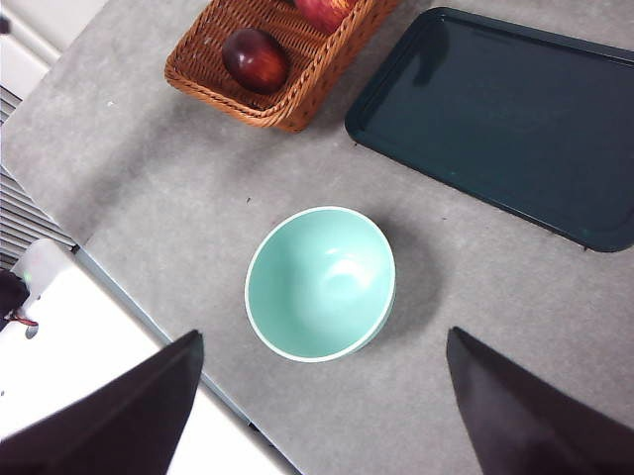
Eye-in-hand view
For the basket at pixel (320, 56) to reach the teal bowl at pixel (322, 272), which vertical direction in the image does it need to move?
Down.
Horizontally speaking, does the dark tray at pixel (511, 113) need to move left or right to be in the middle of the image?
Left.
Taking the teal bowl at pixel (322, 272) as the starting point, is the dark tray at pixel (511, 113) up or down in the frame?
Up.
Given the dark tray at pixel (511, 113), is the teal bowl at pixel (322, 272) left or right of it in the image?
Left.
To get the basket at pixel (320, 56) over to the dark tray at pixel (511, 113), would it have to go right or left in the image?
Right.
